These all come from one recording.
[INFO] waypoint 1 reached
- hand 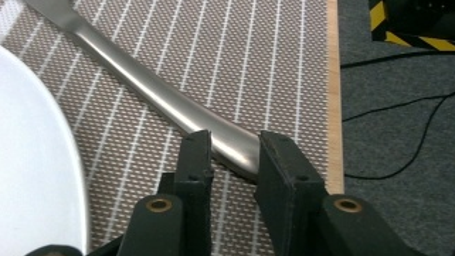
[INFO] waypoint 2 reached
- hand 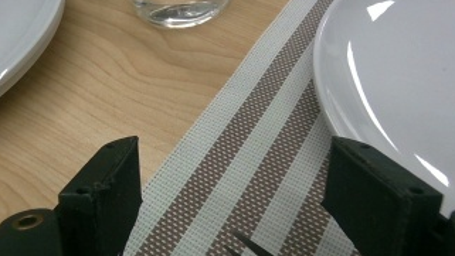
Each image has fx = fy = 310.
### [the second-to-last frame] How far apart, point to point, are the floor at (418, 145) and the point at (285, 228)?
roughly 915 mm

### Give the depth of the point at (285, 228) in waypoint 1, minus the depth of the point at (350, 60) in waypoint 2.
-82 mm

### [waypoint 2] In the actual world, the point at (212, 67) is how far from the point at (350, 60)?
roughly 70 mm

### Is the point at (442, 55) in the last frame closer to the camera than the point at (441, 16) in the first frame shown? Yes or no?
yes

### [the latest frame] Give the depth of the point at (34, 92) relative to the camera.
roughly 160 mm

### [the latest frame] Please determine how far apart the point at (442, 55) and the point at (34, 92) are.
roughly 214 mm

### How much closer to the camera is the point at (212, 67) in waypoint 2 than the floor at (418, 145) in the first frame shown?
678 mm

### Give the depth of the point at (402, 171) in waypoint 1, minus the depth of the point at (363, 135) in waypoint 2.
674 mm

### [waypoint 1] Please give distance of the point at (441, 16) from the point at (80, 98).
roughly 1237 mm

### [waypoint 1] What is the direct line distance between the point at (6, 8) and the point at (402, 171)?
roughly 875 mm

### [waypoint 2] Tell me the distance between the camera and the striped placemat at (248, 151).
roughly 137 mm

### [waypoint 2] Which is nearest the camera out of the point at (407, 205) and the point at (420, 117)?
the point at (407, 205)

